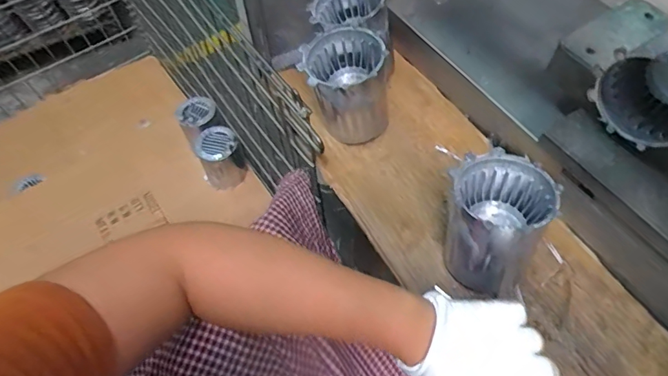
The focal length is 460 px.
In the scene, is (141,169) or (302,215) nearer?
(302,215)

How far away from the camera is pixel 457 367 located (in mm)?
375

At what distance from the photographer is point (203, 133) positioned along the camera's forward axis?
0.964 m

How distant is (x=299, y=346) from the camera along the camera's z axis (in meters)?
0.429

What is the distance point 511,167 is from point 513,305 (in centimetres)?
13.5

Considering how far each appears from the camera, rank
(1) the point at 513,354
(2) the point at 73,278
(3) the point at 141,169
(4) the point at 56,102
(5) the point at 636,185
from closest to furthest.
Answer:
(2) the point at 73,278 < (1) the point at 513,354 < (5) the point at 636,185 < (3) the point at 141,169 < (4) the point at 56,102

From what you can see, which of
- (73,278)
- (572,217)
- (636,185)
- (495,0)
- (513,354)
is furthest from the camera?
(495,0)

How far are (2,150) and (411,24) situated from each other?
131.8cm

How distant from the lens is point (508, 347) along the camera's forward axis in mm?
390

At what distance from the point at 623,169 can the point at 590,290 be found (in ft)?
0.441

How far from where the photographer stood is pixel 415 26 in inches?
24.71

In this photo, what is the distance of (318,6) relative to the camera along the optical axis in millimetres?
596

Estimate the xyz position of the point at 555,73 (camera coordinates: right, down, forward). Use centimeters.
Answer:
(24.4, -12.6, 50.2)

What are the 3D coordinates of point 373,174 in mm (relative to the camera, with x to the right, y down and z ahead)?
(49, -17, 574)

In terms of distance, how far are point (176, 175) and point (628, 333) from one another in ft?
3.323

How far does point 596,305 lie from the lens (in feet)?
1.567

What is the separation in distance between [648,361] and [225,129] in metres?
0.801

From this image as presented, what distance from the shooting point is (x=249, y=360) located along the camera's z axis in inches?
16.35

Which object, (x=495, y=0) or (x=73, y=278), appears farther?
(x=495, y=0)

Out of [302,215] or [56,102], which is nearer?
[302,215]

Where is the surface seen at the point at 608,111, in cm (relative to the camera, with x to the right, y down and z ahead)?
(27.6, -7.7, 45.8)

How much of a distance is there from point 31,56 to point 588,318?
76.62 inches

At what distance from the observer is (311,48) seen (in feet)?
1.747
